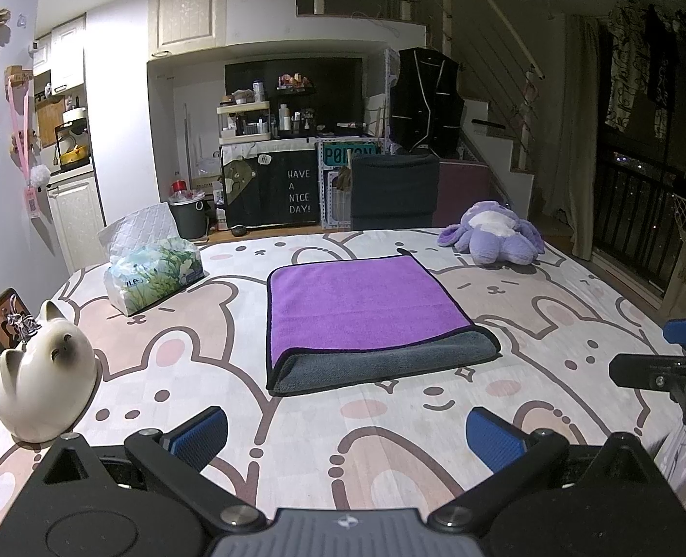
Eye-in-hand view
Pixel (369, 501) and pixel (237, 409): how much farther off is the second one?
about 3.8 inches
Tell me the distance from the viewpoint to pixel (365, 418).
about 13.9 inches
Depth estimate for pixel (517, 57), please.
about 79.2 inches
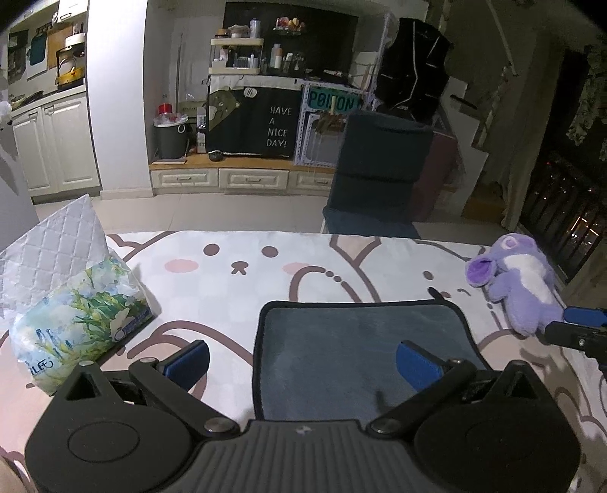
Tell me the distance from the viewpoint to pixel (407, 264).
about 17.6 inches
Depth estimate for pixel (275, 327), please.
about 12.2 inches
